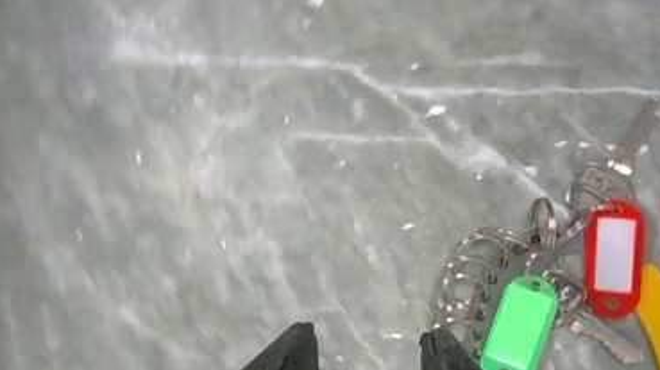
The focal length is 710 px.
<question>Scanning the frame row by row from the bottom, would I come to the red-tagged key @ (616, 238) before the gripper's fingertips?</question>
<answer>No.</answer>
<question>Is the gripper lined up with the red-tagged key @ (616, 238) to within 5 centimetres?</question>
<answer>no</answer>
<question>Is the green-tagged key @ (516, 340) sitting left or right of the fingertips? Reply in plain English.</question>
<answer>For the green-tagged key @ (516, 340), it's right.</answer>
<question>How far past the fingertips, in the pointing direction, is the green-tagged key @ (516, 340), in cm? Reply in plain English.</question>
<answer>About 7.3 centimetres along the axis.</answer>
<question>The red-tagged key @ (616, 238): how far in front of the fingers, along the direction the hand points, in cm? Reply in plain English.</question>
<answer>The red-tagged key @ (616, 238): 9.8 centimetres.</answer>
